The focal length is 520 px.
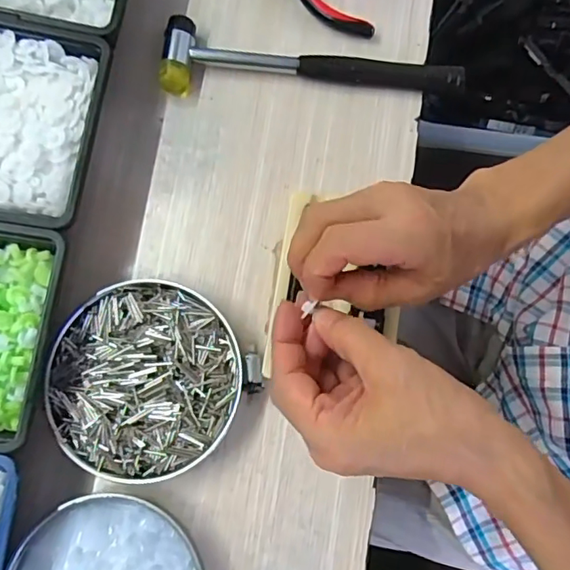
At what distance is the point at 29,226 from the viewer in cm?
35.8

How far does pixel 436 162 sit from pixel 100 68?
0.309 m

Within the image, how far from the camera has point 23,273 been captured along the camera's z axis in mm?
361

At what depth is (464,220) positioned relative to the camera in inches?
11.38

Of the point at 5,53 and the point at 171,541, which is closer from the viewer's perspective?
the point at 171,541

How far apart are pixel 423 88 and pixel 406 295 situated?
0.209 meters

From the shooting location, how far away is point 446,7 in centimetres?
57.0

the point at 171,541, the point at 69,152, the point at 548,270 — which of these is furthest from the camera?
the point at 548,270

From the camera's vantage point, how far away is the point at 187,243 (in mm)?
412

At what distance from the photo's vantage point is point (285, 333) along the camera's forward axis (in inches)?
11.04

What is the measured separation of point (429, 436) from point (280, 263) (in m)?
0.198

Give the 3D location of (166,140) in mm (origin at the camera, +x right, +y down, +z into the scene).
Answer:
(-94, -115, 427)

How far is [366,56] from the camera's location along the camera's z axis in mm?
418

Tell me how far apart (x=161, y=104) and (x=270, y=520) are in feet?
1.091

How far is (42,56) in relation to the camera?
0.386m

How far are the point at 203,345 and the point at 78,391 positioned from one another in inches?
3.59

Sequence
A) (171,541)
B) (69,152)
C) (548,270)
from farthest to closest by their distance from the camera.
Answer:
(548,270)
(69,152)
(171,541)

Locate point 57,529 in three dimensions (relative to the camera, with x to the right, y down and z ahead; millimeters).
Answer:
(-150, 163, 351)

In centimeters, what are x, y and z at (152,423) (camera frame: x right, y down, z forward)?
(-8.9, 9.5, 35.8)

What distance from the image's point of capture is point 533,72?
0.511 meters

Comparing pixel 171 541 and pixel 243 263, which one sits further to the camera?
pixel 243 263

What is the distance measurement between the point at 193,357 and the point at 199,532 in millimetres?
122
